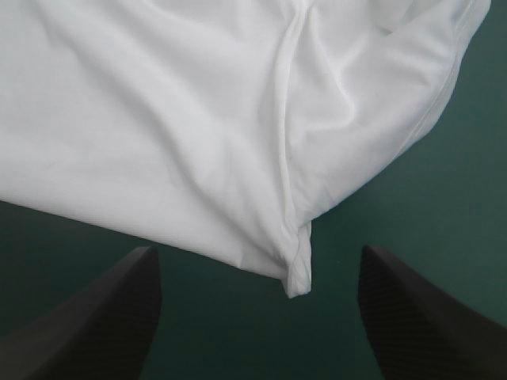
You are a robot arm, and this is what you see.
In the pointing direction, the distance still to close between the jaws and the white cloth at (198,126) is 7 inches.
